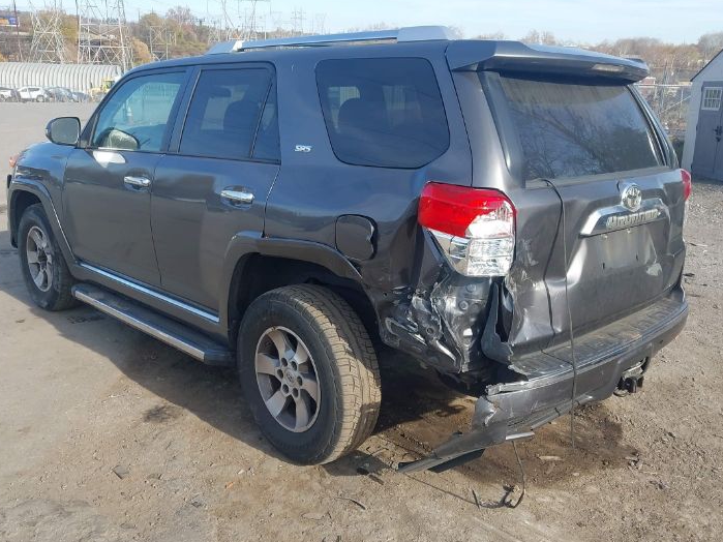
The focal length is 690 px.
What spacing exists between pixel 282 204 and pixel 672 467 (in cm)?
239

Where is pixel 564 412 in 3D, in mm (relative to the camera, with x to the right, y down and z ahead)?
(867, 604, 2984)

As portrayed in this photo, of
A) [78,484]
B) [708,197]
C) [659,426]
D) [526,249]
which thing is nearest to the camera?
[526,249]

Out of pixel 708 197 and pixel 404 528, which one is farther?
pixel 708 197

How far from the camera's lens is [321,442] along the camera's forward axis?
10.9 ft

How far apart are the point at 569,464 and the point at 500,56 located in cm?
208

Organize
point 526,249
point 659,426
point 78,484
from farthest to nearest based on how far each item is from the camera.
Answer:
point 659,426 > point 78,484 > point 526,249

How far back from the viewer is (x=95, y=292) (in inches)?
199

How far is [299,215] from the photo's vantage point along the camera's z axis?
3.27m

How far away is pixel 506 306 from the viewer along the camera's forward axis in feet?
9.14

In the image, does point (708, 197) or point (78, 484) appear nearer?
point (78, 484)

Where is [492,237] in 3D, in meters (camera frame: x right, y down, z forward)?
(0.51, -0.13, 2.72)

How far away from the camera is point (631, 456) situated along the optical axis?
3669 millimetres

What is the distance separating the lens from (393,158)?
3.03 m

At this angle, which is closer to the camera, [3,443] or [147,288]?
[3,443]

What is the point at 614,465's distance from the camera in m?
3.58

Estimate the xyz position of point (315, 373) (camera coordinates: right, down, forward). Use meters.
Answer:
(-0.22, 0.49, 3.32)

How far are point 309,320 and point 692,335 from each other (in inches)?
139

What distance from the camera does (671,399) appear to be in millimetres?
4324

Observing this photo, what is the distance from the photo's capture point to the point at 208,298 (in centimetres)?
395

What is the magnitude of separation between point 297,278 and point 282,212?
46 centimetres

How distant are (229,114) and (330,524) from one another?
88.2 inches

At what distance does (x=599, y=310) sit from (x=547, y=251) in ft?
1.65
